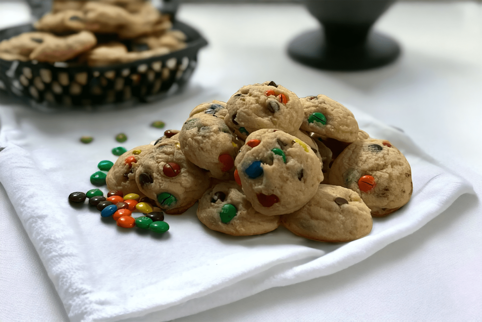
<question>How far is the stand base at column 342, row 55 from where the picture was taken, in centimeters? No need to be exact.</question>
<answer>80</answer>
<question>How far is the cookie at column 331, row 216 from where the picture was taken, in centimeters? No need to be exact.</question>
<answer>44</answer>
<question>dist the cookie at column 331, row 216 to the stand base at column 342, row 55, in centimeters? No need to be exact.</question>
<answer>41</answer>
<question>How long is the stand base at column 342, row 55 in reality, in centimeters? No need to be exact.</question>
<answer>14</answer>
